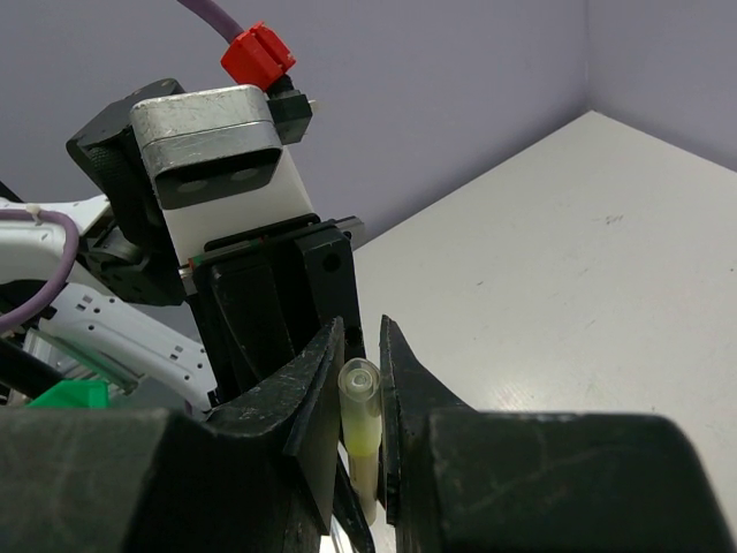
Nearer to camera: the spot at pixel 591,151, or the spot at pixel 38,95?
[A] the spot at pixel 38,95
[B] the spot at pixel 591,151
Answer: A
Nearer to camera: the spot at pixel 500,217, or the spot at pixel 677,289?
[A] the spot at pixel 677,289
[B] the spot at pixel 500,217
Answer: A
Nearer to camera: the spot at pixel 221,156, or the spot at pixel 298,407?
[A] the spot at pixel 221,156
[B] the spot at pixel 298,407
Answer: B
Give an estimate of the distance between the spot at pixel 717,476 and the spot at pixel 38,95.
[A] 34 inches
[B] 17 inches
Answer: A
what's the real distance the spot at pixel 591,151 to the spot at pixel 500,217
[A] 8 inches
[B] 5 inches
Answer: A
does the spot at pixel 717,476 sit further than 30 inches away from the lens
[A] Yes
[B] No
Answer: B
